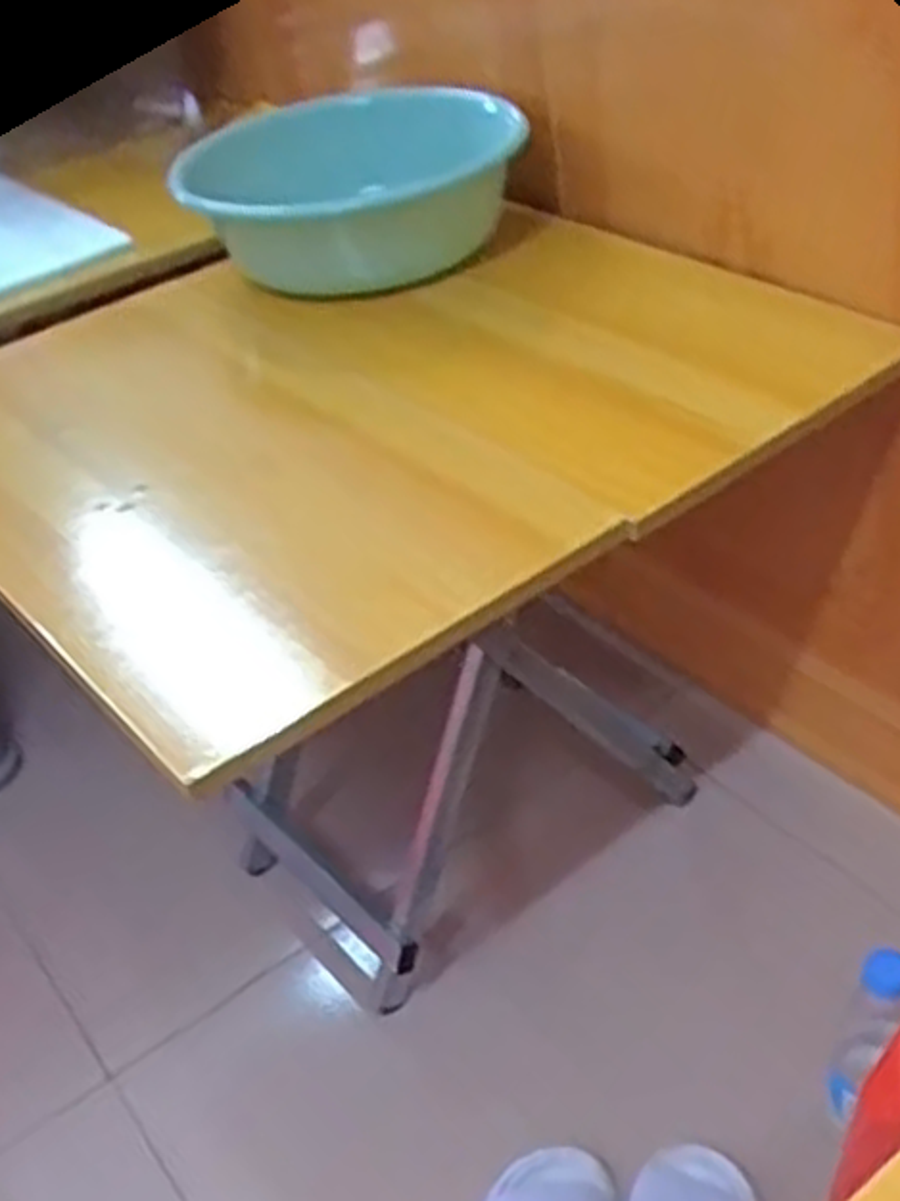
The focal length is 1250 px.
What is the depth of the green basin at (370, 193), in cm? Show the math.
Opposite edges: (168, 189), (528, 142)
True size ≈ 35.7 cm
Size in the image = √((528 − 168)² + (189 − 142)²) = 363 px
Distance = focal length × true size / size in the image = 1250 × 35.7 / 363 = 122.9 cm
